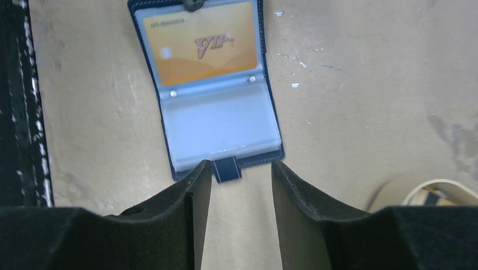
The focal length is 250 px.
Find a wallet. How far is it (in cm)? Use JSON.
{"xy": [203, 45], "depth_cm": 20.0}
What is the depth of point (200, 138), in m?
0.22
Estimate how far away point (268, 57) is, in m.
0.23
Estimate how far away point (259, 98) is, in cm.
22.7
